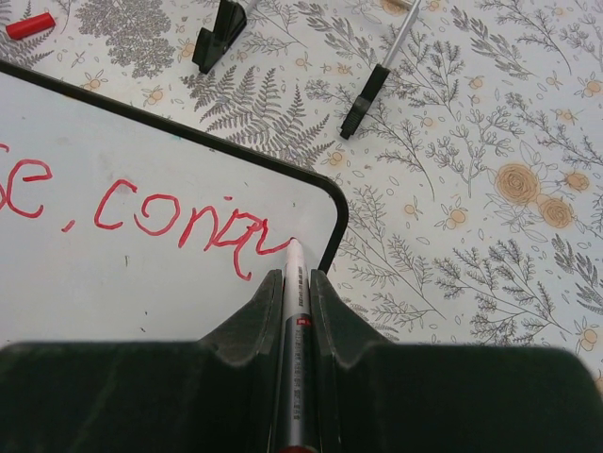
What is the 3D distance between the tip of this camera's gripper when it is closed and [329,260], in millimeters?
47

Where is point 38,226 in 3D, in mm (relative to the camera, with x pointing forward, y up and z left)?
(210, 2, 151)

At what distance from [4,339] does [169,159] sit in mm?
173

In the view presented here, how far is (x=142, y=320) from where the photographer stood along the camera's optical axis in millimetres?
217

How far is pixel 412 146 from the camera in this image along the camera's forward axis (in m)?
0.335

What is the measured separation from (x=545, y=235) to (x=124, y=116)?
0.331 m

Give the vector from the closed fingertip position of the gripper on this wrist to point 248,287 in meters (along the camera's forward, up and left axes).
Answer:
(0.056, -0.012, 0.028)

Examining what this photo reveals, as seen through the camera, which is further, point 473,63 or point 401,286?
point 473,63

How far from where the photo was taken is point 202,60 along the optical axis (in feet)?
1.089

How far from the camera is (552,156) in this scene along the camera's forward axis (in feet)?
1.104

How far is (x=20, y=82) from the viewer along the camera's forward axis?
0.187m

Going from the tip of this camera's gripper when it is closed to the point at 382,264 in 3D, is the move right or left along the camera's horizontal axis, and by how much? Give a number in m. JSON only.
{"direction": "right", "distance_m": 0.067}

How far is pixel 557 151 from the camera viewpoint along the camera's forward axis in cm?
33.8

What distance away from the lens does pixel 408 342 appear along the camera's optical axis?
294 millimetres

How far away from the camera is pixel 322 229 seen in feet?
0.620

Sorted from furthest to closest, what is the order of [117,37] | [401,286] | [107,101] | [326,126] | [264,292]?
[117,37]
[326,126]
[401,286]
[107,101]
[264,292]

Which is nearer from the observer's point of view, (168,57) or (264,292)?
(264,292)

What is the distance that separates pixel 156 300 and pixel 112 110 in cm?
10.5

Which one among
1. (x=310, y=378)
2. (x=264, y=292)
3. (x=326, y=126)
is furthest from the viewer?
(x=326, y=126)

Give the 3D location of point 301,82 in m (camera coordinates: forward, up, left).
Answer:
(0.351, 0.141, 0.000)

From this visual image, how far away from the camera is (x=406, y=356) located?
34mm

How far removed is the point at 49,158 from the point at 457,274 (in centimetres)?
29.4

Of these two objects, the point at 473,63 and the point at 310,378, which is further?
the point at 473,63

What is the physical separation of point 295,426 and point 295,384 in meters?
0.011

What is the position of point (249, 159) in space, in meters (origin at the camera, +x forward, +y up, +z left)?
(0.184, 0.036, 0.026)

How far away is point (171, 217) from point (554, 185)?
1.066 ft

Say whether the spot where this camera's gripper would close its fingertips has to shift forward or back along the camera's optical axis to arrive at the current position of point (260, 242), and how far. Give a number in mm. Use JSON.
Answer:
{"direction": "forward", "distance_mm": 48}
